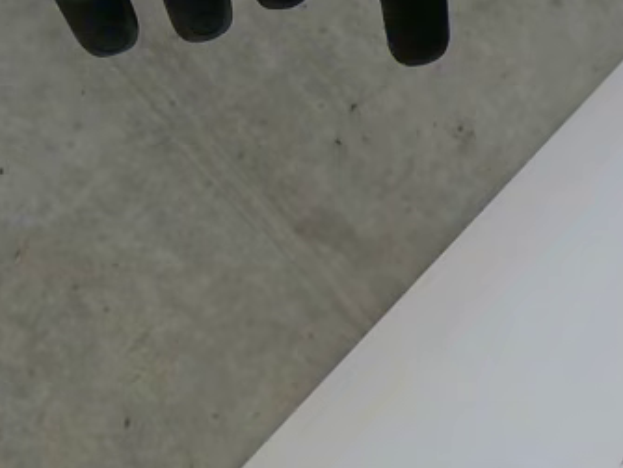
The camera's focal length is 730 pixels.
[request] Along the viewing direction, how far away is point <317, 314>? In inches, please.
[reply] From the viewpoint of this photo, point <317, 314> is 27.1in away.
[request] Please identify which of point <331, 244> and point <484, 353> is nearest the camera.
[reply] Of the two, point <331, 244> and point <484, 353>, the one nearest the camera is point <484, 353>.
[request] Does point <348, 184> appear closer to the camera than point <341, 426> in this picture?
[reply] no
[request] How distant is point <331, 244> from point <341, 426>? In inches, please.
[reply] Going straight from point <341, 426> to point <331, 244> covers 7.4in.
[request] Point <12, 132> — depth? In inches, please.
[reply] Point <12, 132> is at a depth of 24.5in.
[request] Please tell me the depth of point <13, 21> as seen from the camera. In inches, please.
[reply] The distance between the lens and point <13, 21> is 24.7in.
